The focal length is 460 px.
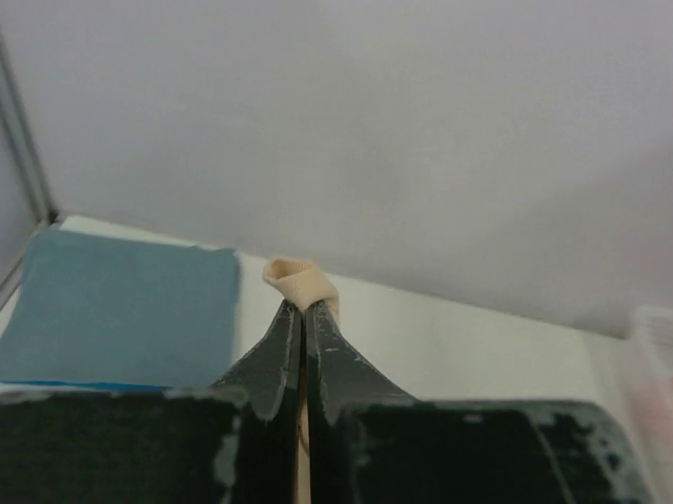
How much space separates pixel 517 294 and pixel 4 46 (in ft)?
2.698

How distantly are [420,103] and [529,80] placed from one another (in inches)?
4.78

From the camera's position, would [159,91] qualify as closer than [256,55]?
No

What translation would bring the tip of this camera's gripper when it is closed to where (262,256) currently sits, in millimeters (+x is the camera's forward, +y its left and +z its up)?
(609, 114, 11)

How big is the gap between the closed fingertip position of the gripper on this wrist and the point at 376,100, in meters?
0.456

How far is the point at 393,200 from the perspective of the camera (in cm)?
65.9

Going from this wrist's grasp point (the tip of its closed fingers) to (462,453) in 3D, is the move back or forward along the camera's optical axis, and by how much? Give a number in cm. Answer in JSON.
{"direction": "back", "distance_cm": 11.8}

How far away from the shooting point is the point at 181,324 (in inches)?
22.74

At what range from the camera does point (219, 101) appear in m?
0.568

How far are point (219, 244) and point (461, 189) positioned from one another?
1.288 ft

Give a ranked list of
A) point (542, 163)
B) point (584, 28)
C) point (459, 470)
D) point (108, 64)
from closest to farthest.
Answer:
point (459, 470), point (584, 28), point (108, 64), point (542, 163)

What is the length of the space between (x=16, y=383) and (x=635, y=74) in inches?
31.12

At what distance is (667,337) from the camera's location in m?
0.765

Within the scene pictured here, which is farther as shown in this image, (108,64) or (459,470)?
(108,64)

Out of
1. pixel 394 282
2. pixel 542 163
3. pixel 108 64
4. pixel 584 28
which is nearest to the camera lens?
pixel 584 28

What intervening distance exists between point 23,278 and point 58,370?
0.153 metres

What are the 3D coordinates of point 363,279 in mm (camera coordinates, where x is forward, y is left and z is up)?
(780, -44, -47)

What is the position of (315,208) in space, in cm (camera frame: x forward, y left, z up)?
(68.2, 3.2, 6.5)

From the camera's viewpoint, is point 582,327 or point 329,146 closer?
point 329,146

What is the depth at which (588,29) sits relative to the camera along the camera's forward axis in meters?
0.480

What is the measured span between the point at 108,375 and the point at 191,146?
0.317m

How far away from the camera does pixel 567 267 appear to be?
2.384 ft

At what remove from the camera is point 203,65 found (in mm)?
536

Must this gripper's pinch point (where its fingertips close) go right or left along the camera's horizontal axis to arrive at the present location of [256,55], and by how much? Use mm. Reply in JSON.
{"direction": "left", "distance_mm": 83}

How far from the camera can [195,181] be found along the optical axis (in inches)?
26.21

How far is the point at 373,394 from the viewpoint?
7.5 centimetres

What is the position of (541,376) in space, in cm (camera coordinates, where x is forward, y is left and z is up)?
(73.1, -32.1, -19.6)
